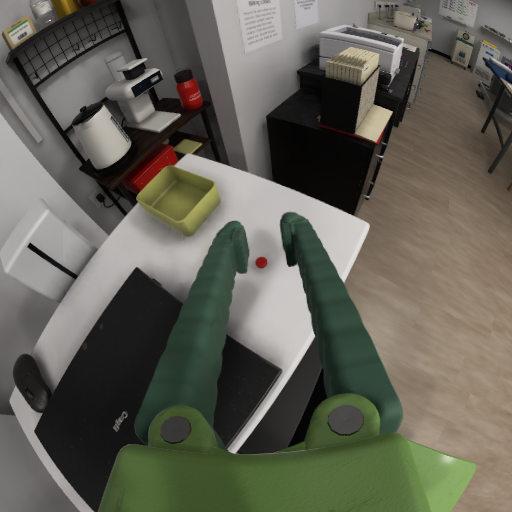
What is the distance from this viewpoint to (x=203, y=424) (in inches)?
2.16

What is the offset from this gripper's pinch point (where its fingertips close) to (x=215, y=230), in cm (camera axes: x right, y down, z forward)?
(-6.4, -1.9, 10.4)

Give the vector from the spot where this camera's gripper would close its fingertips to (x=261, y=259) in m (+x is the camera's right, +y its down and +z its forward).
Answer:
(-0.001, 0.021, 0.067)

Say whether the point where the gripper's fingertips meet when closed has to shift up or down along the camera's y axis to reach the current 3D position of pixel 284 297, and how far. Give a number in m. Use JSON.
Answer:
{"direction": "down", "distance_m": 0.065}

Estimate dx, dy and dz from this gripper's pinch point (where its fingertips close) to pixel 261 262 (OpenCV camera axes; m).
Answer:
(-0.001, 0.024, 0.065)

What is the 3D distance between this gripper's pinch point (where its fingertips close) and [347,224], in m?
0.146

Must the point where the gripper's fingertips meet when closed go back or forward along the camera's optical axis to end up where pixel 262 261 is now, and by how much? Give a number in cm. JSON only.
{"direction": "forward", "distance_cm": 6.6}

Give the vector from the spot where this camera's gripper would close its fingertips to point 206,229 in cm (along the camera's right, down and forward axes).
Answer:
(-7.8, -2.1, 10.7)

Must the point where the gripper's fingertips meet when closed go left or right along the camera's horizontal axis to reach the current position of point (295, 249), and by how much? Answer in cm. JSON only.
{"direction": "right", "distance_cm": 2.3}

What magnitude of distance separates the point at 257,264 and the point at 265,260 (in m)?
0.011

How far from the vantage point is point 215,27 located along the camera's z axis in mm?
520

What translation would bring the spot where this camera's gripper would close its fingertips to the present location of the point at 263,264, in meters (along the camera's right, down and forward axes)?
(0.001, 0.027, 0.064)

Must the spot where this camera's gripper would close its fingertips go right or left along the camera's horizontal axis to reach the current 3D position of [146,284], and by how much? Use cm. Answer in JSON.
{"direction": "left", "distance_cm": 14.5}

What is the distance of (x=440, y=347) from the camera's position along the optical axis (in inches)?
38.70

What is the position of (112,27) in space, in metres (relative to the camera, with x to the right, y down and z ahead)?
(-0.566, -0.902, 0.546)

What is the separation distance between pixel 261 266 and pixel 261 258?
1.0cm

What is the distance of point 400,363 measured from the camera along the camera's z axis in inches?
39.11

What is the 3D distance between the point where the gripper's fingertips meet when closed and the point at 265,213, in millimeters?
116

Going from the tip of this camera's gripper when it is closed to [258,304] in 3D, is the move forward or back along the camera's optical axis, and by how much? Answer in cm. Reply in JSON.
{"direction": "forward", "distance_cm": 4.8}
